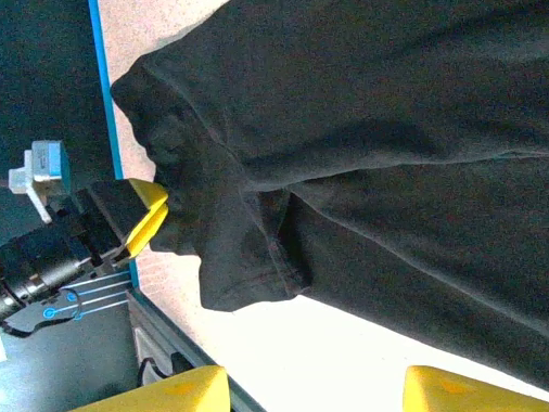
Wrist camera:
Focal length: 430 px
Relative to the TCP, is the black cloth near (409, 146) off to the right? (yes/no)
Yes
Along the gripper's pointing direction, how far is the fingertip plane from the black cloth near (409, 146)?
14.5cm
